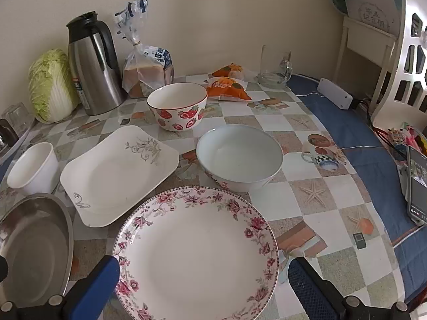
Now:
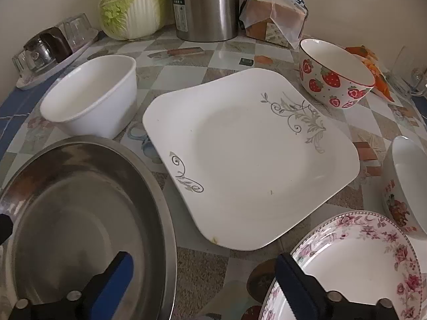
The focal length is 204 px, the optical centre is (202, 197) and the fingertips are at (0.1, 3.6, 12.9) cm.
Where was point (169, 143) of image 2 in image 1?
[74, 188]
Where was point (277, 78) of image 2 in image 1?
[133, 129]
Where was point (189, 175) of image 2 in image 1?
[83, 201]
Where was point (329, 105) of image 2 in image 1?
[176, 130]
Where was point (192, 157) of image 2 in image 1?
[87, 192]
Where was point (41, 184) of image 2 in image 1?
[11, 229]
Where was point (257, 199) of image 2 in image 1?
[118, 204]
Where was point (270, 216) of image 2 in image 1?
[120, 209]
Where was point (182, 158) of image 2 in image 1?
[80, 194]
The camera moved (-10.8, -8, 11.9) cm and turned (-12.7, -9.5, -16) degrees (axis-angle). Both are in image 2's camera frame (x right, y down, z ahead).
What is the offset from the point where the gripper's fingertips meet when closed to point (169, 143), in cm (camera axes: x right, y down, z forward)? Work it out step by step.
Same point in image 1: (74, 188)
Lens distortion: too large to triangulate
Estimated depth ≈ 17.3 cm
Right of the camera ≈ -2.9 cm
Down from the camera ≈ -4.7 cm
Offset = (right, down, depth) - fingertips = (-2.9, -4.7, 17.3) - (0.1, 3.6, 12.9) = (-3.0, -8.3, 4.4) cm
Is that point where the fingertips would close? no
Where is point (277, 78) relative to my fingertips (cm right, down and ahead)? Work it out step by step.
Same point in image 1: (133, 129)
Lens distortion: too large to triangulate
Estimated depth ≈ 19.6 cm
Right of the camera ≈ 8.7 cm
Down from the camera ≈ -13.8 cm
Offset = (right, down, depth) - fingertips = (8.7, -13.8, 19.6) - (0.1, 3.6, 12.9) = (8.6, -17.4, 6.7) cm
Is that point where the fingertips would close? no
